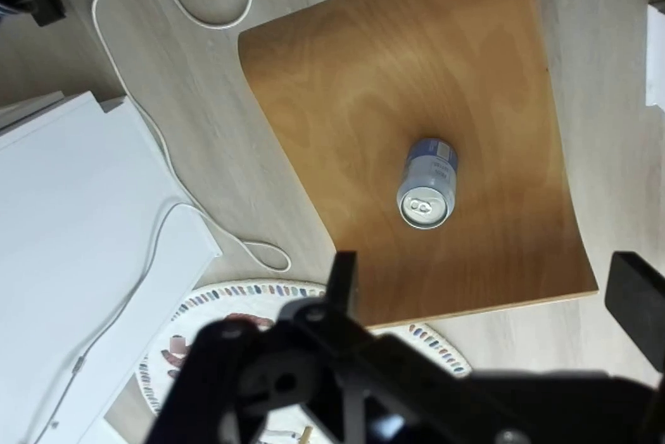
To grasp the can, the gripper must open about 6.6 centimeters.
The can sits 53.8 centimeters from the camera.
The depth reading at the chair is 67.6 centimeters.
